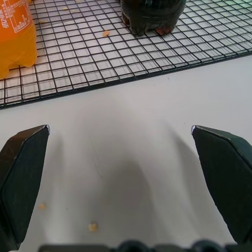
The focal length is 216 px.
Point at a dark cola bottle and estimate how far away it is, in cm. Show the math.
Location: (150, 12)
Edges: (121, 13), (181, 13)
Apparent size = 181 - 121 = 60 px
Physical size ~ 5.7 cm
Depth = focal length * physical size / apparent size = 216 * 5.7 / 60 = 20.5 cm
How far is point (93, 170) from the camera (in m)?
0.130
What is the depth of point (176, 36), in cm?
22.8
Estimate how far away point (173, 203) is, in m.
0.117
